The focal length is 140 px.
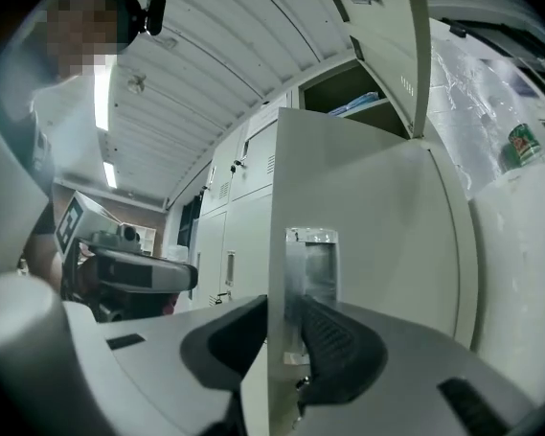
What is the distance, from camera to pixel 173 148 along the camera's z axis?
2.182 meters

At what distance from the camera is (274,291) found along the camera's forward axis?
0.357ft

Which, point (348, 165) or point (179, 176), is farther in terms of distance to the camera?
point (179, 176)

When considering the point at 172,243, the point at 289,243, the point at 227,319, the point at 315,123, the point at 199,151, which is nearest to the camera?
the point at 227,319

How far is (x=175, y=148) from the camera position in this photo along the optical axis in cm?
218.7

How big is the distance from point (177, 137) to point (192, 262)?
238.6 centimetres

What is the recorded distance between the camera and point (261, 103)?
1438 mm

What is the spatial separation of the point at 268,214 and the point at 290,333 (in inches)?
11.54

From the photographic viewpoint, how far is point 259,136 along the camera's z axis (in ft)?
1.697

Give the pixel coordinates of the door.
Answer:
(378,240)

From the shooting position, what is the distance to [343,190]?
0.405 feet

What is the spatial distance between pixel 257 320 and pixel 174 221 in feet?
15.042

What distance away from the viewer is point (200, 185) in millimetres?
2917

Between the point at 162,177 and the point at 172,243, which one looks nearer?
the point at 162,177

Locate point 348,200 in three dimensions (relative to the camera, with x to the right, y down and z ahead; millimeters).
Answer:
(68, -16, 121)

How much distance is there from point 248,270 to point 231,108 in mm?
1980

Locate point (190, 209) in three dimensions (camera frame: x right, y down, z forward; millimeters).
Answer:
(-2183, -245, 3615)

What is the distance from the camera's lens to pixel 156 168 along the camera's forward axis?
8.774 ft
